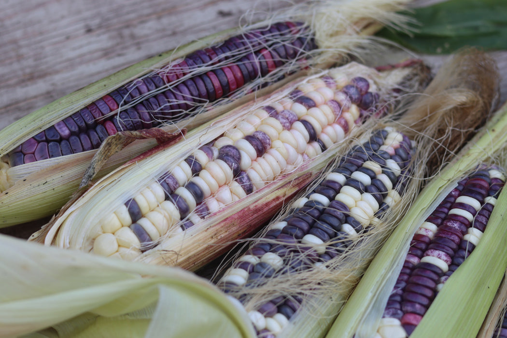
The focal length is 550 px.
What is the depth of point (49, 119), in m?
0.25
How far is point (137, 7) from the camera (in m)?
0.32
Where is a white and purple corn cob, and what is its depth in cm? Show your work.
Position in the image: (173, 90)
Edge pixels: (8, 161), (307, 34)
Size in the image = √((307 − 8)² + (161 − 34)²) = 325 px
True size ≈ 16.0 cm
Depth = focal length × true size ÷ size in the image = 550 × 16.0 ÷ 325 = 27.1 cm
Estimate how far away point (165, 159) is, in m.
0.23
